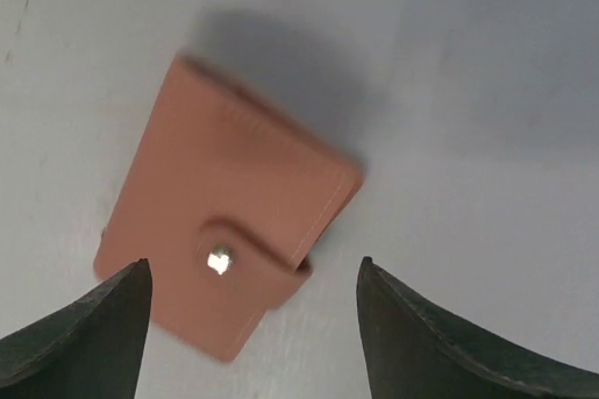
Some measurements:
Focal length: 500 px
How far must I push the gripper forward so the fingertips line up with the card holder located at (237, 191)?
The card holder located at (237, 191): 3.3 cm.

